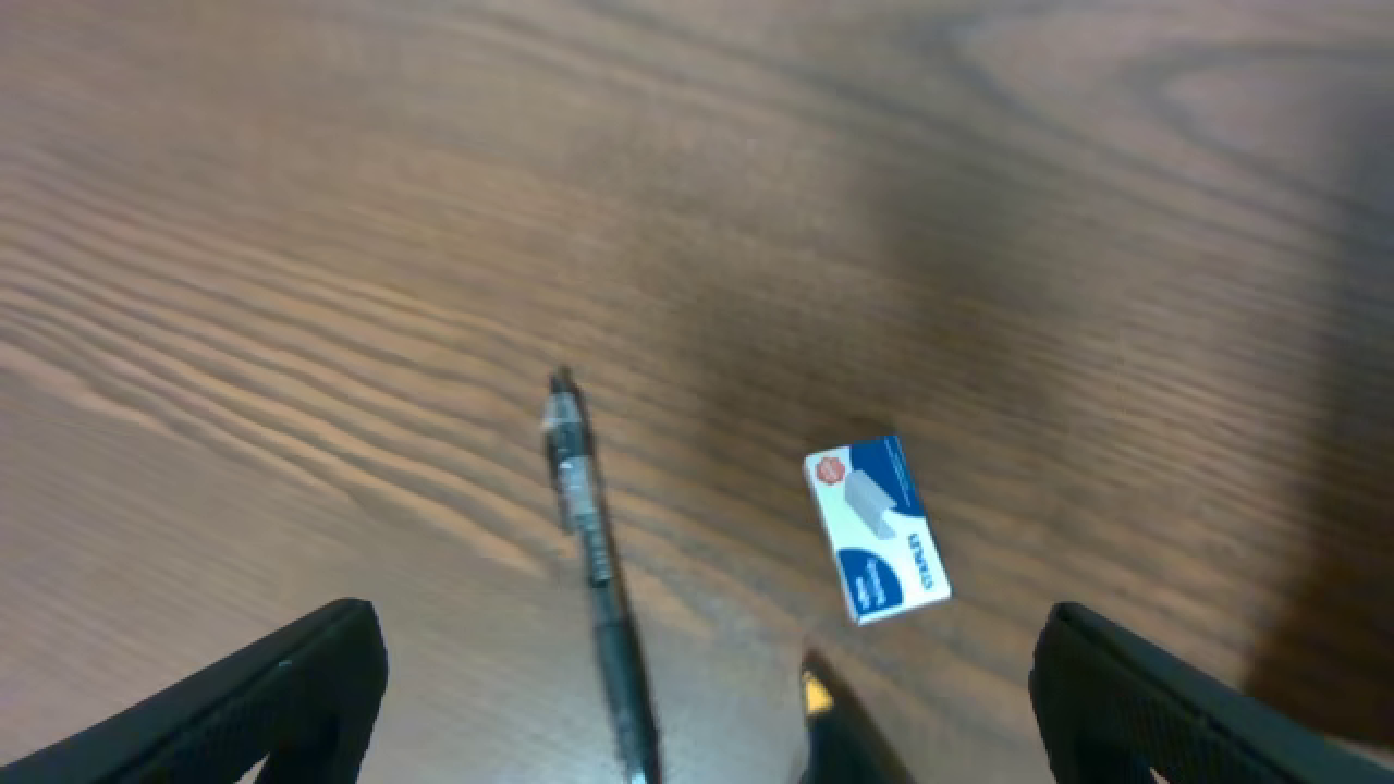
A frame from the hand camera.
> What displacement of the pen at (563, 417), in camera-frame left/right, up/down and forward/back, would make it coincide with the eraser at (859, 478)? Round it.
right 0.10 m / down 0.02 m / back 0.02 m
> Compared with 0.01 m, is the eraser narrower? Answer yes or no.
no
